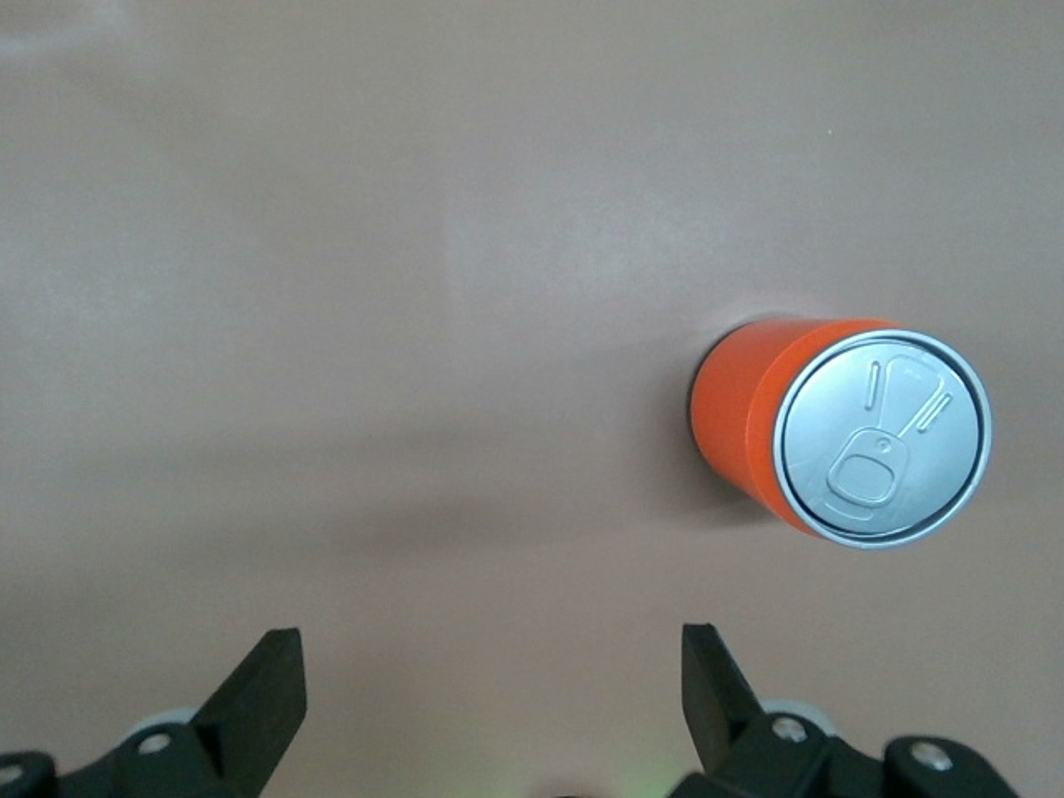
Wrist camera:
Tell me how long the can is, end to end. I need it in inches. Answer: The actual length of the can is close to 9.9 inches.
With the gripper opened to 4 inches, will the grey pull-tab lid fit between the fingers? Answer: no
Teleop here, how wide is the can so I can set the jaws in inches? Answer: Edge to edge, the can spans 6.4 inches.
Estimate the camera's range to the can. I need it in inches. Answer: The depth at the can is 18.4 inches.
need distance the can @ 848,423 to the grey pull-tab lid @ 885,419
I need it in inches. Answer: distance from the can @ 848,423 to the grey pull-tab lid @ 885,419 is roughly 1.1 inches
